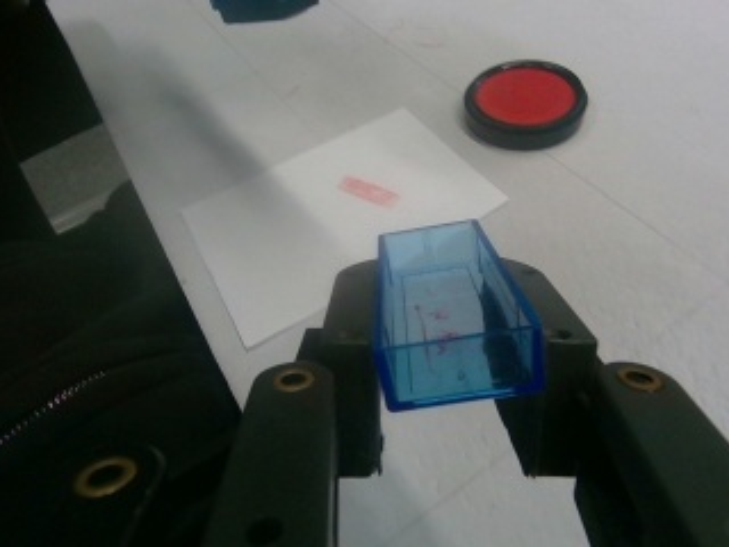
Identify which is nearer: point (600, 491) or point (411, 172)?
point (600, 491)

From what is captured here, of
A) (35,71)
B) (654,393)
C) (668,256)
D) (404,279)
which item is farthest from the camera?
(35,71)

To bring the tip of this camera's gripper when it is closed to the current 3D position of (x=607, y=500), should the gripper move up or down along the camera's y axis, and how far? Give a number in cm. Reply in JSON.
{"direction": "down", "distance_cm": 2.4}

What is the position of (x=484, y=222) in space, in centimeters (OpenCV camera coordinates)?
(6.0, -2.5, 24.3)

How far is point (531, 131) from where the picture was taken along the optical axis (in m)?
0.260

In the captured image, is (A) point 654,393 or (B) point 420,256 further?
(B) point 420,256

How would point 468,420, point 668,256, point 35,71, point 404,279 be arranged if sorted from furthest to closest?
point 35,71, point 668,256, point 468,420, point 404,279

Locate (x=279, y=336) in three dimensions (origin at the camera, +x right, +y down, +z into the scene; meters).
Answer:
(-0.038, 0.028, 0.224)

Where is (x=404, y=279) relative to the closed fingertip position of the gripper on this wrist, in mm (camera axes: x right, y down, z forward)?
(-4, -5, 21)

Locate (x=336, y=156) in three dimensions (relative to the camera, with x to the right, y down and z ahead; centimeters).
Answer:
(-1.6, -6.8, 28.9)

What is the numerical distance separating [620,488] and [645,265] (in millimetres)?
184

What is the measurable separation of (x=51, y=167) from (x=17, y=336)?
120.9cm

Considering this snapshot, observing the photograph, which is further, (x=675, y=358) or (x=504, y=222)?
(x=504, y=222)

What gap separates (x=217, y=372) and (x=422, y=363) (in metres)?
0.164

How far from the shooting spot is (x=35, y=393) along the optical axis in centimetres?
18.3

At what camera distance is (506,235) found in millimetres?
237

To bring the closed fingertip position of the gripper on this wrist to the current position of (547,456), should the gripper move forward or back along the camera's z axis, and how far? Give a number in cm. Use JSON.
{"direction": "back", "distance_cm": 3.5}

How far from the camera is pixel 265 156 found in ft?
0.981

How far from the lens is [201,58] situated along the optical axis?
14.82 inches

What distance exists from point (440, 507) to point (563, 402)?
116mm

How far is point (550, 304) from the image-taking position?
0.275 feet

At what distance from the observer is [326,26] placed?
0.380m

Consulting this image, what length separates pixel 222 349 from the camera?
22.4 centimetres

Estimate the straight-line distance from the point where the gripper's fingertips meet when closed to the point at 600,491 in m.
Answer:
0.054

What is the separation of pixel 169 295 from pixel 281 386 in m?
0.196

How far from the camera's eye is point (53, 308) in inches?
10.13

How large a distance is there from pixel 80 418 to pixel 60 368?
0.023m
